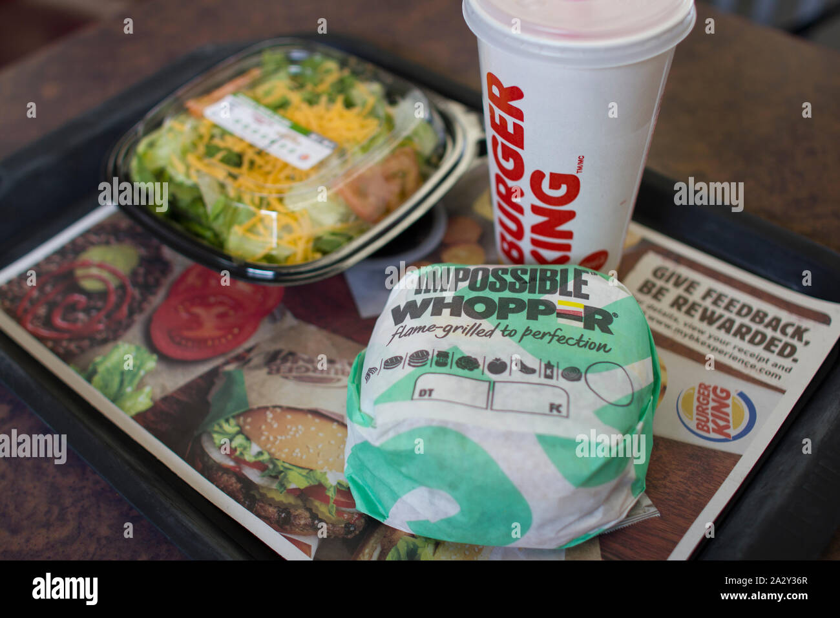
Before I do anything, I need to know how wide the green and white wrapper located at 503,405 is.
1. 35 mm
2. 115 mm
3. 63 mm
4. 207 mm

2

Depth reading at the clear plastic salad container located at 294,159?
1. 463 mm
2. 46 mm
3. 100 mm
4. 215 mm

1

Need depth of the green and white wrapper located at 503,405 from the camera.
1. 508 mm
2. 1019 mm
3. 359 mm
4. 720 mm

3

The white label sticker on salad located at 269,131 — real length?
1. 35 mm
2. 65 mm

2

